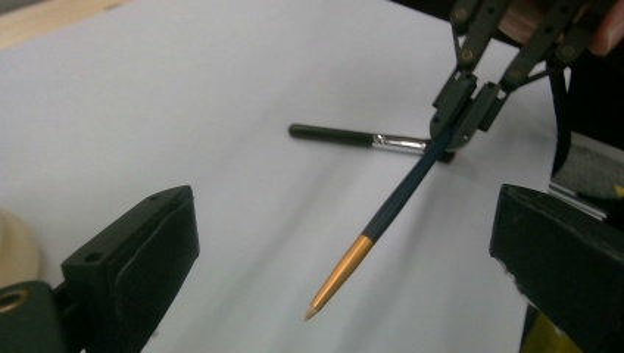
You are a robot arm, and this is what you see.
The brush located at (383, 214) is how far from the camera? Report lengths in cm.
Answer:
Looks like 13.0 centimeters.
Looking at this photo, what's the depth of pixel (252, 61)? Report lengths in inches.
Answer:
Maybe 13.4 inches.
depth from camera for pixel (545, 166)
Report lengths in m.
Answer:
I'd estimate 0.294 meters.
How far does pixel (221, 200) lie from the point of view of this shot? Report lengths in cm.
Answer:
Looks like 23.5 centimeters.
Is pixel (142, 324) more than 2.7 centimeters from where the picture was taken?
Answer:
Yes.
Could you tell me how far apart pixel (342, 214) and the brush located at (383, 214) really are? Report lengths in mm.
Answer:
The distance is about 112 millimeters.
